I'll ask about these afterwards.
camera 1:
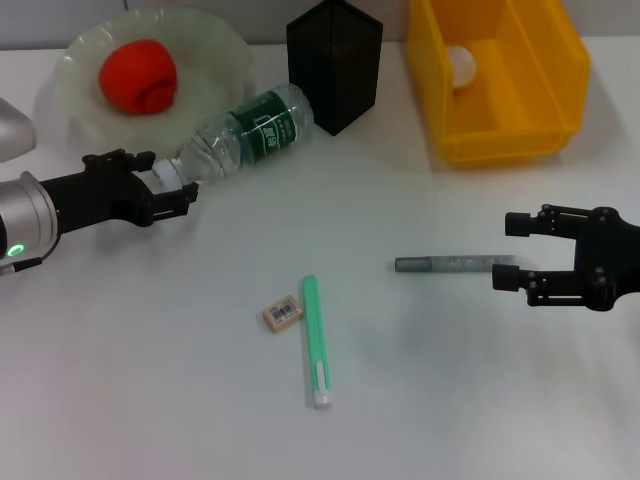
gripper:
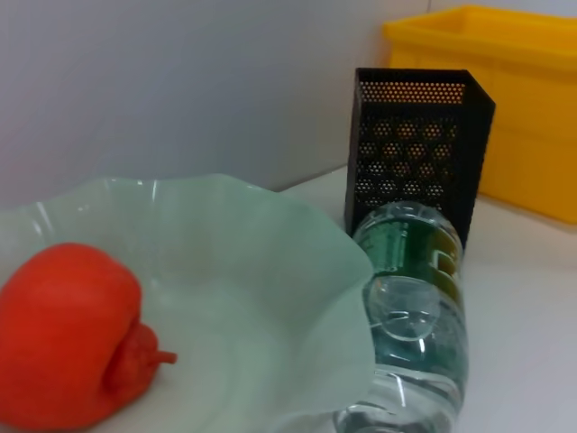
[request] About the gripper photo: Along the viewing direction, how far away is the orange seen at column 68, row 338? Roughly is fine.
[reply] approx. 0.22 metres
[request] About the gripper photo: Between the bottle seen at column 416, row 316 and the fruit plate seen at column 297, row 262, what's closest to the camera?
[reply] the bottle
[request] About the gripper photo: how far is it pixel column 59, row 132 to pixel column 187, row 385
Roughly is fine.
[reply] approx. 0.16 metres
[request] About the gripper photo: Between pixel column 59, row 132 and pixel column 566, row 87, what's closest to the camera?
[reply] pixel column 59, row 132
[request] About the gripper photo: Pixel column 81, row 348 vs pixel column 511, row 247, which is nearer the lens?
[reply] pixel column 81, row 348
